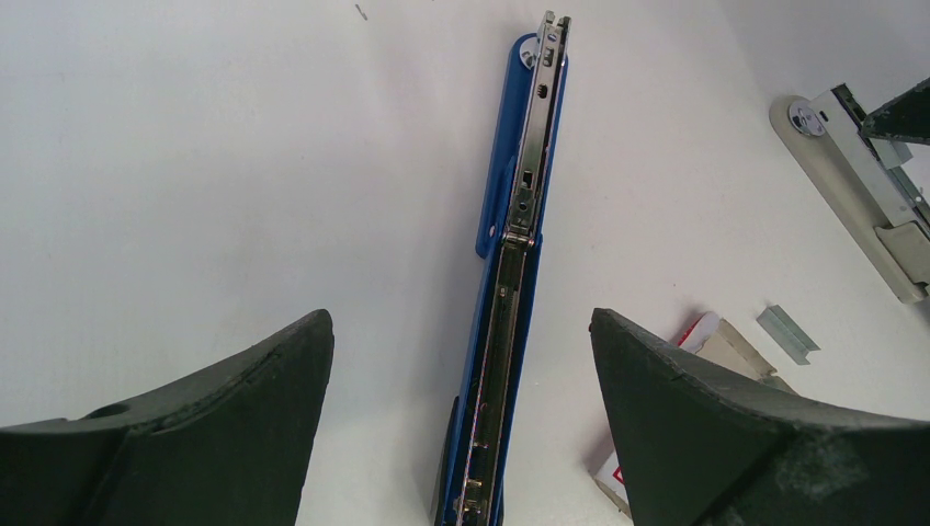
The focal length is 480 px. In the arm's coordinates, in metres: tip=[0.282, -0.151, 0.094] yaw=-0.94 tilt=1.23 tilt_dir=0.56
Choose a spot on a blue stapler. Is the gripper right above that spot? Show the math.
Blue stapler: at (469, 487)
Spot straight below the gripper: (431, 360)
Error right in the image ≈ 0.015 m
Error up in the image ≈ -0.054 m
Image right, in the arm's axes = (cos(yaw), sin(yaw)) = (cos(-0.94), sin(-0.94)) = (0.590, -0.808)
Image up, in the arm's axes = (-sin(yaw), cos(yaw)) = (0.808, 0.590)
Move = error right · image right + error up · image up = 0.015 · (0.590, -0.808) + (-0.054) · (0.808, 0.590) = (-0.035, -0.044) m
Goal = tip + move = (0.282, -0.151) + (-0.035, -0.044) = (0.247, -0.195) m
Length of the move = √((-0.035)² + (-0.044)²) = 0.056 m
Lined up (within 0.02 m)? 0.056 ≥ 0.02, so no
